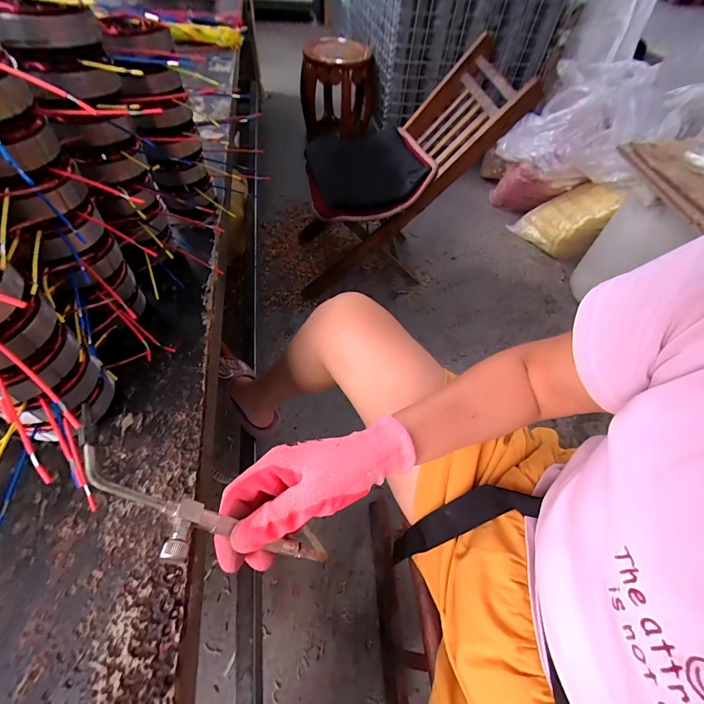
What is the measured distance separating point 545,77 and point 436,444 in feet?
5.295

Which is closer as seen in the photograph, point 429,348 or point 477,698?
point 477,698

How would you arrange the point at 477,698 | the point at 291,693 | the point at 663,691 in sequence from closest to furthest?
the point at 663,691 < the point at 477,698 < the point at 291,693

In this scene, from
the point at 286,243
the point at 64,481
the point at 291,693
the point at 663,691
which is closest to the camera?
the point at 663,691

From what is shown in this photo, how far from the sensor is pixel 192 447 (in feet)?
1.182

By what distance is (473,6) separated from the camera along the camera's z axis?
1135mm

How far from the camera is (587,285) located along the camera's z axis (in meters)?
1.200

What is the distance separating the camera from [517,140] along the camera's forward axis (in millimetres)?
1236

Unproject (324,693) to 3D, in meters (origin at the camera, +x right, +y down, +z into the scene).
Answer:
(-0.052, 0.657, 0.667)

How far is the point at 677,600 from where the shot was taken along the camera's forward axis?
0.158 metres

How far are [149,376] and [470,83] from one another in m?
1.075

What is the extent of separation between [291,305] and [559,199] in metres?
1.066

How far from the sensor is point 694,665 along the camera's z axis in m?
0.148

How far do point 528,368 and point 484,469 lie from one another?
0.133 metres

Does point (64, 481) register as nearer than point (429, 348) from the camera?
Yes

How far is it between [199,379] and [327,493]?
24.1 centimetres

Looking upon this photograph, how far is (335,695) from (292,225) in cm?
141.3

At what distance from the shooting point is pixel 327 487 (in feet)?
0.792

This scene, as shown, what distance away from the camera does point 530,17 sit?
45.27 inches

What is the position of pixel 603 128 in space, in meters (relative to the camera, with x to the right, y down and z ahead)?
(0.823, -0.732, 1.133)

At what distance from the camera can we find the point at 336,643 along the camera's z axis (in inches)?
27.89

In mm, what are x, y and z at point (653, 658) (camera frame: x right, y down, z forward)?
(137, 139, 157)

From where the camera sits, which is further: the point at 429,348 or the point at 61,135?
the point at 429,348
